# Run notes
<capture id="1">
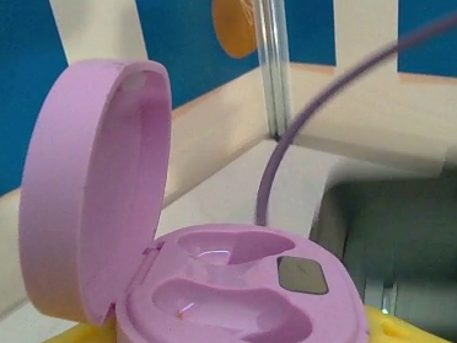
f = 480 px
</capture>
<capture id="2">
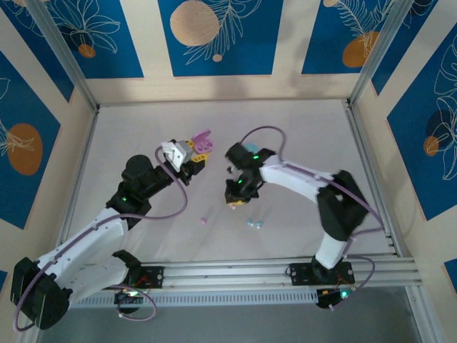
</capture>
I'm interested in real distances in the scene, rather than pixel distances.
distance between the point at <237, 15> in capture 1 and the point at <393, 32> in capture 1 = 26.0 centimeters
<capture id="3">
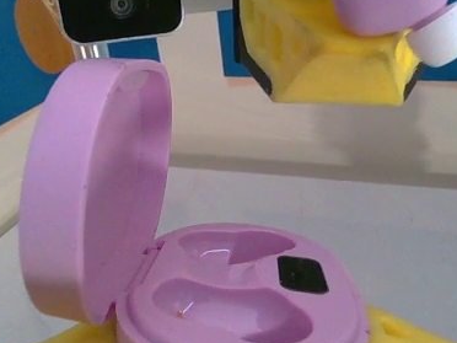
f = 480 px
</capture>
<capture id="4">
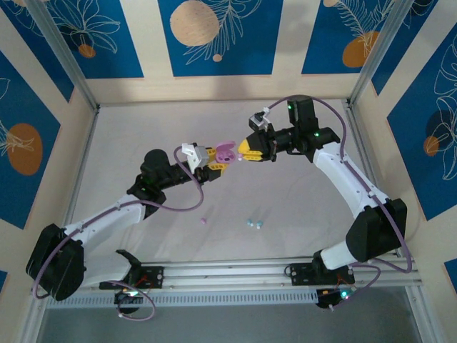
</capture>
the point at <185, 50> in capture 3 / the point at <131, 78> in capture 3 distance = 70.8 centimeters
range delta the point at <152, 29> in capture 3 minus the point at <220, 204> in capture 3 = -50.3 centimeters
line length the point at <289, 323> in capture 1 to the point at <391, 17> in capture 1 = 74.7 centimeters
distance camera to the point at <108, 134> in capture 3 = 8.4 centimeters
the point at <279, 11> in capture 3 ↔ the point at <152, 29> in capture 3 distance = 6.6 centimeters
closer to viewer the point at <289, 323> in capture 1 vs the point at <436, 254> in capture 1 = the point at <289, 323> in capture 1
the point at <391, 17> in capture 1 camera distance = 73.2 centimeters
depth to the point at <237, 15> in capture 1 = 82.2 centimeters
